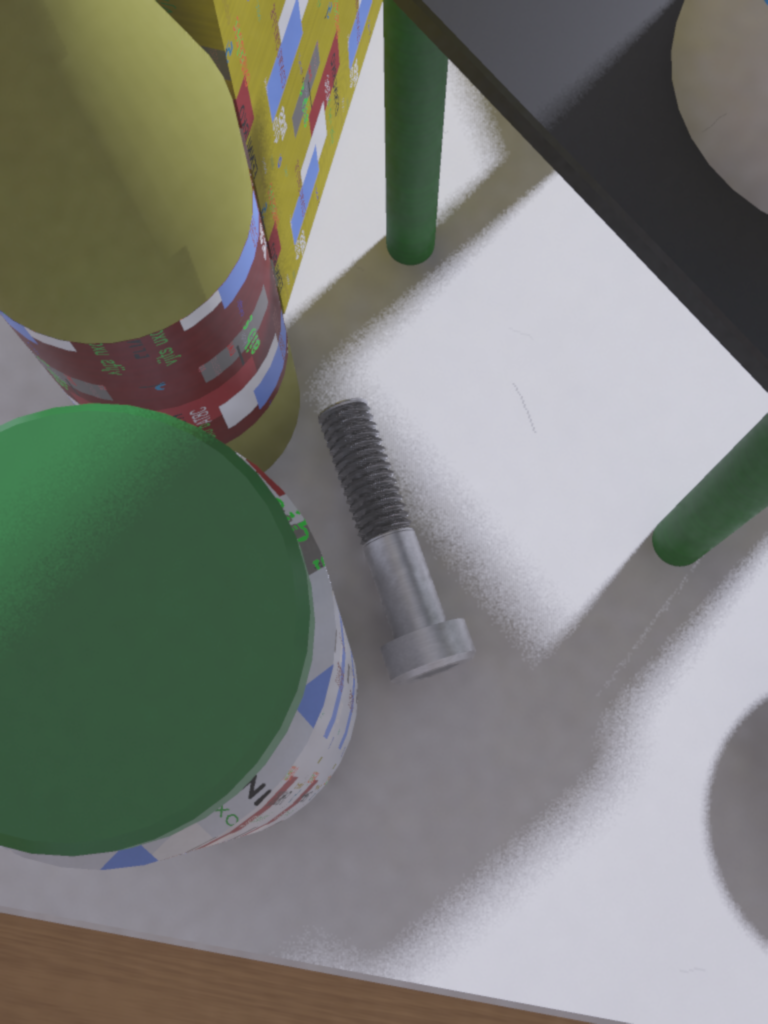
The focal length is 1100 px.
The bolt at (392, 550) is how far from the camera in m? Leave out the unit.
0.301
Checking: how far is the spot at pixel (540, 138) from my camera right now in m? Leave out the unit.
0.215
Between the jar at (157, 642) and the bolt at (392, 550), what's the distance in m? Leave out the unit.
0.137
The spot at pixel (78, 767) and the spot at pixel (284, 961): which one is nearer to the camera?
spot at pixel (78, 767)
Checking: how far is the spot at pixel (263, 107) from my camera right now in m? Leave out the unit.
0.257
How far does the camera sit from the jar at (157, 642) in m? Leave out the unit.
0.170
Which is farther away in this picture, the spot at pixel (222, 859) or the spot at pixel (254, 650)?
spot at pixel (222, 859)
